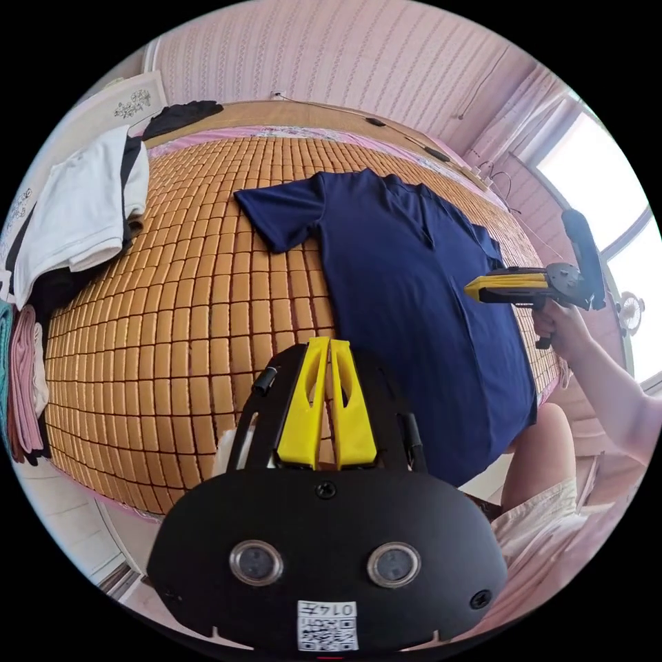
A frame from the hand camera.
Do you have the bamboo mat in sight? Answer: Yes.
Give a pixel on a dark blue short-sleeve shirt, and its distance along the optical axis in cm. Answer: x=400, y=289, 26 centimeters
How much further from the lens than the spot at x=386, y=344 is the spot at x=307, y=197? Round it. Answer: About 5 centimeters.
